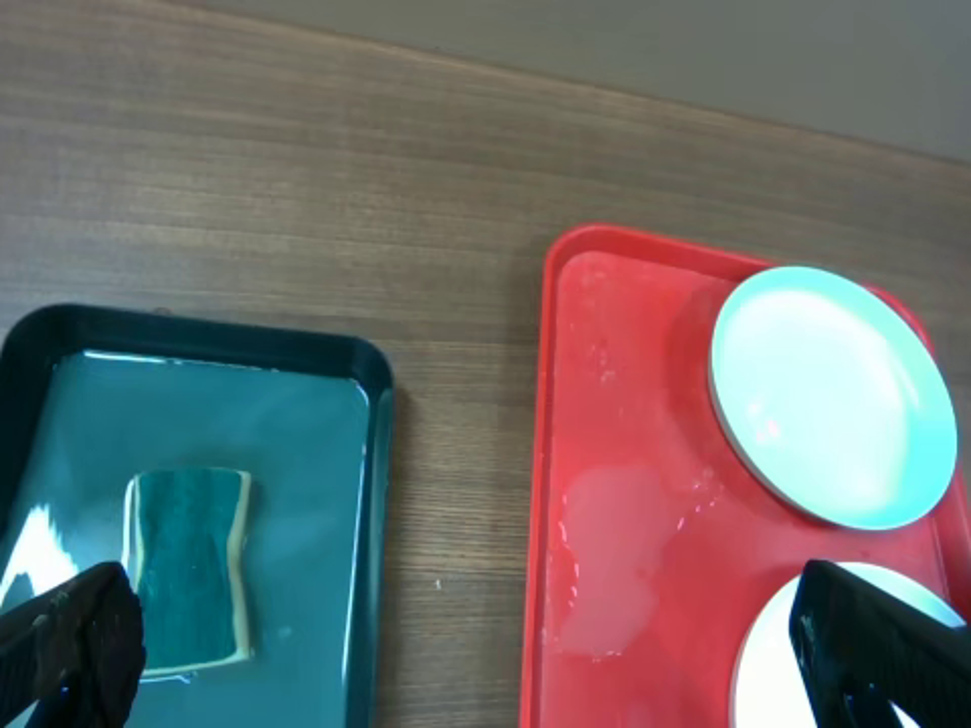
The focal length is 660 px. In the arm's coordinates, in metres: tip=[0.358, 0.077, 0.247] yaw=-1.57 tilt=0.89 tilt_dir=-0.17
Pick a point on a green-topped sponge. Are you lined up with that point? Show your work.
Green-topped sponge: at (185, 504)
Spot straight below the gripper: (357, 637)
Error right in the image ≈ -0.086 m
Error up in the image ≈ 0.056 m
Image right, in the arm's axes = (cos(yaw), sin(yaw)) = (cos(-1.57), sin(-1.57)) = (0.001, -1.000)
Image up, in the arm's axes = (-sin(yaw), cos(yaw)) = (1.000, 0.001)
Move = error right × image right + error up × image up = -0.086 × (0.001, -1.000) + 0.056 × (1.000, 0.001) = (0.056, 0.086) m
New position = tip + move = (0.358, 0.077) + (0.056, 0.086) = (0.414, 0.163) m
Distance to move = √(0.056² + 0.086²) = 0.103 m
Lined up (within 0.02 m)? 0.103 ≥ 0.02, so no
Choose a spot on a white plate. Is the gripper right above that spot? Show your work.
White plate: at (836, 415)
Spot straight below the gripper: (357, 637)
Error right in the image ≈ 0.312 m
Error up in the image ≈ 0.145 m
Image right, in the arm's axes = (cos(yaw), sin(yaw)) = (cos(-1.57), sin(-1.57)) = (0.001, -1.000)
Image up, in the arm's axes = (-sin(yaw), cos(yaw)) = (1.000, 0.001)
Move = error right × image right + error up × image up = 0.312 × (0.001, -1.000) + 0.145 × (1.000, 0.001) = (0.145, -0.312) m
New position = tip + move = (0.358, 0.077) + (0.145, -0.312) = (0.503, -0.235) m
Distance to move = √(0.145² + (-0.312)²) = 0.344 m
Lined up (within 0.02 m)? 0.344 ≥ 0.02, so no
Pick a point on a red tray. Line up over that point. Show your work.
Red tray: at (670, 544)
Spot straight below the gripper: (357, 637)
Error right in the image ≈ 0.178 m
Error up in the image ≈ 0.054 m
Image right, in the arm's axes = (cos(yaw), sin(yaw)) = (cos(-1.57), sin(-1.57)) = (0.001, -1.000)
Image up, in the arm's axes = (-sin(yaw), cos(yaw)) = (1.000, 0.001)
Move = error right × image right + error up × image up = 0.178 × (0.001, -1.000) + 0.054 × (1.000, 0.001) = (0.054, -0.178) m
New position = tip + move = (0.358, 0.077) + (0.054, -0.178) = (0.412, -0.101) m
Distance to move = √(0.054² + (-0.178)²) = 0.186 m
Lined up before moving (within 0.02 m)? 0.186 ≥ 0.02, so no
